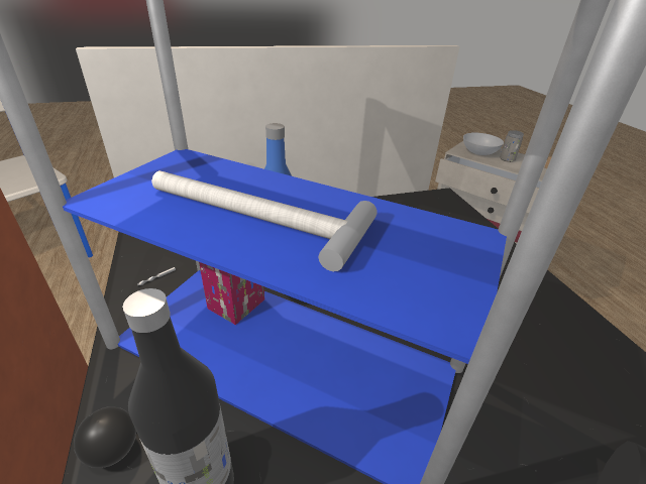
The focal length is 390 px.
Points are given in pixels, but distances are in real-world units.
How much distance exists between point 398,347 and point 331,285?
315mm

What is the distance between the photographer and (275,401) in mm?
549

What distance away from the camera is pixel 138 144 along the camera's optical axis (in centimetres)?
93.3

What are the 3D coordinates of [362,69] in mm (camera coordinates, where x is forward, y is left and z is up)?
(985, -101, 440)

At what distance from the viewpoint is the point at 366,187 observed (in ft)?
3.917

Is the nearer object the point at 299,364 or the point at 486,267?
the point at 486,267

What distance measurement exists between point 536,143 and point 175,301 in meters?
0.611

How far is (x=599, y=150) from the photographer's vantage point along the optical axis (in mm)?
192

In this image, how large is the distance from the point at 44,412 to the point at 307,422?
0.687m

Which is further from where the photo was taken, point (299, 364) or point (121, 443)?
point (299, 364)

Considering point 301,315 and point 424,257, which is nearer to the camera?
point 424,257

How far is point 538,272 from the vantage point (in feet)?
0.779

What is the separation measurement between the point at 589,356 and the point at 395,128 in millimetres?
733

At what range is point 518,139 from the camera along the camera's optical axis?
168.8 centimetres

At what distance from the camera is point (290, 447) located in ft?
1.653

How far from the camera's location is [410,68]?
1.020 metres

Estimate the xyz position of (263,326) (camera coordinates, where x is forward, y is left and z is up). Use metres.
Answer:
(0.663, 0.101, -0.144)

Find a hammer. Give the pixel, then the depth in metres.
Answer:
[281, 215], 0.441 metres

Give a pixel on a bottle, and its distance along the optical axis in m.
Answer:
(175, 400), 0.323 m
